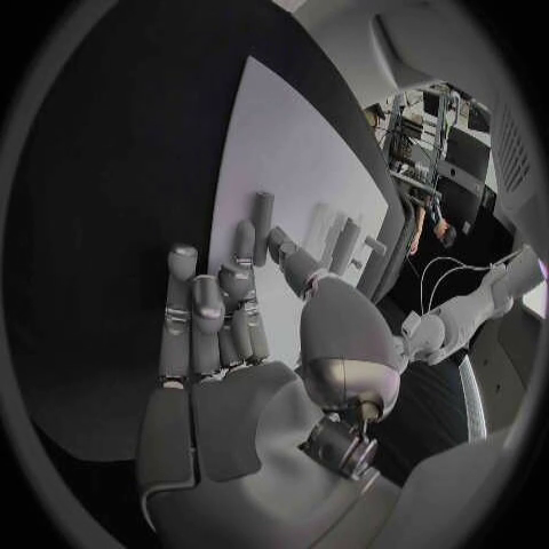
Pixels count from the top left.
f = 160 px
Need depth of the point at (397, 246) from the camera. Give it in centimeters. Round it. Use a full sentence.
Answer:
The estimated depth of the point at (397, 246) from the camera is 79 centimeters.
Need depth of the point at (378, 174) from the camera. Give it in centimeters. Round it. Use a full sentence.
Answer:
The estimated depth of the point at (378, 174) from the camera is 21 centimeters.
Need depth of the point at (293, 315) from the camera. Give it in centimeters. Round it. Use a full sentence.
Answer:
The estimated depth of the point at (293, 315) from the camera is 23 centimeters.
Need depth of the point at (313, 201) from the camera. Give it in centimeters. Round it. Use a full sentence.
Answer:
The estimated depth of the point at (313, 201) from the camera is 15 centimeters.
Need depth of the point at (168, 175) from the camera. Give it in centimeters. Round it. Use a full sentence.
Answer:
The estimated depth of the point at (168, 175) from the camera is 8 centimeters.
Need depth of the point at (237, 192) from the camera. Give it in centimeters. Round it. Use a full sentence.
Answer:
The estimated depth of the point at (237, 192) from the camera is 11 centimeters.
